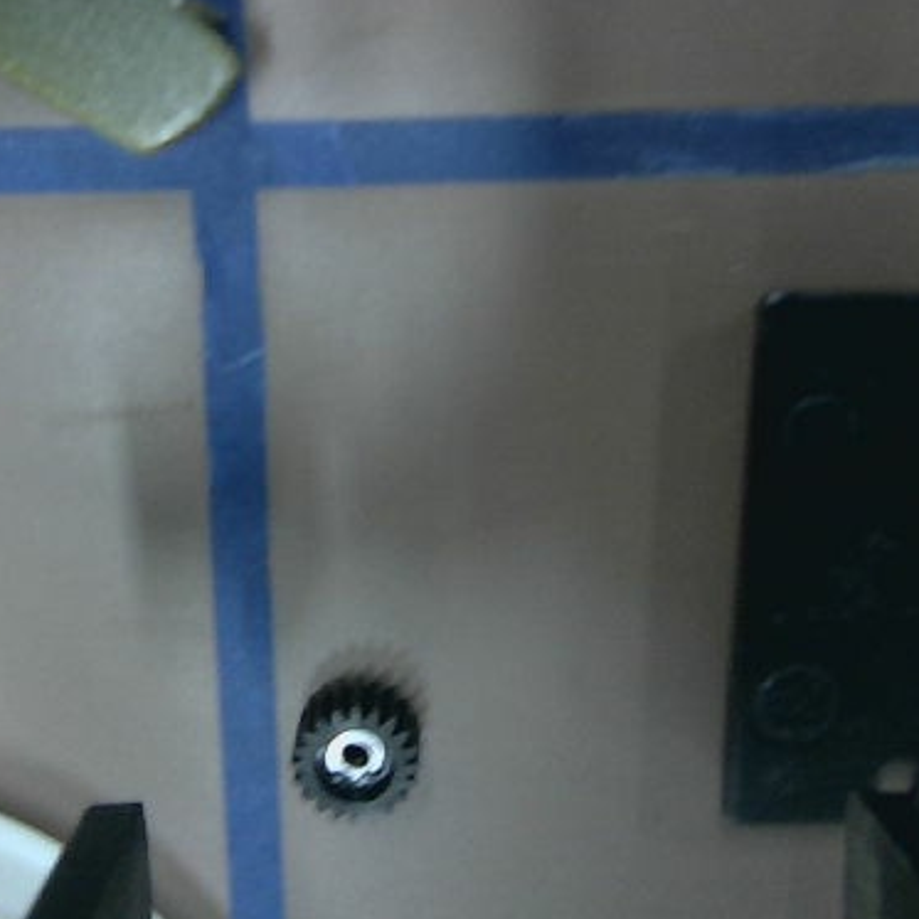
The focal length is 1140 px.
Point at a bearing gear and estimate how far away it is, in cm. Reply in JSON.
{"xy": [358, 732], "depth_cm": 19.3}
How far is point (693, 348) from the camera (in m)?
0.183
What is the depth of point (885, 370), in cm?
17.6
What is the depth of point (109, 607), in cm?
19.7
